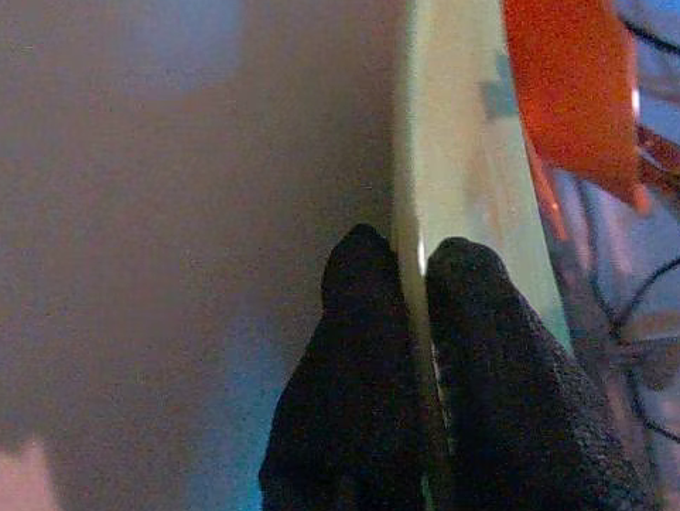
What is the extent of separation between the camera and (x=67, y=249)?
0.275 ft

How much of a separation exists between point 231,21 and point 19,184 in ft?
0.208

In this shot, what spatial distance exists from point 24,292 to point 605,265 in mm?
575

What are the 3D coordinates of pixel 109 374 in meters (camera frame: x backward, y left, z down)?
(-0.085, 0.033, 0.017)

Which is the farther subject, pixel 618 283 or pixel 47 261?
pixel 618 283

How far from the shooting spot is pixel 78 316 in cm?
8.3

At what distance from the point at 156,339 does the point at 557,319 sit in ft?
0.692

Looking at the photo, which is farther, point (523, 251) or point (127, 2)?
point (523, 251)

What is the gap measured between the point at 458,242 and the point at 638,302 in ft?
1.900

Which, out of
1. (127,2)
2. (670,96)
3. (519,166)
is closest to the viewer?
(127,2)

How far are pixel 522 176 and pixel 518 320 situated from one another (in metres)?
0.177

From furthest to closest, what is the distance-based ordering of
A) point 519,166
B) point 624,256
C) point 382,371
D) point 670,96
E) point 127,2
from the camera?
point 624,256, point 670,96, point 519,166, point 127,2, point 382,371

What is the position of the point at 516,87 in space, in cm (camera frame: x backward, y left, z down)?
(-25.8, -8.2, -7.7)

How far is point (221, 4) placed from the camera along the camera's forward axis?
0.403 feet

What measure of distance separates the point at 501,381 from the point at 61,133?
72 mm

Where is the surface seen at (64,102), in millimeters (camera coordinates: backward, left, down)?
(-88, 42, -23)

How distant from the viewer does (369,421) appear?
0.200ft

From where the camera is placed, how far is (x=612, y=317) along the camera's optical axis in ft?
1.922

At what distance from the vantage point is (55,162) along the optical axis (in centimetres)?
8.5

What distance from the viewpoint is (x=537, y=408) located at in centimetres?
6.2

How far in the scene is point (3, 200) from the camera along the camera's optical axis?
0.078 metres

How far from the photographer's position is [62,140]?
0.087 meters

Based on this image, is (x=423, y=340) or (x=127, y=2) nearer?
(x=423, y=340)
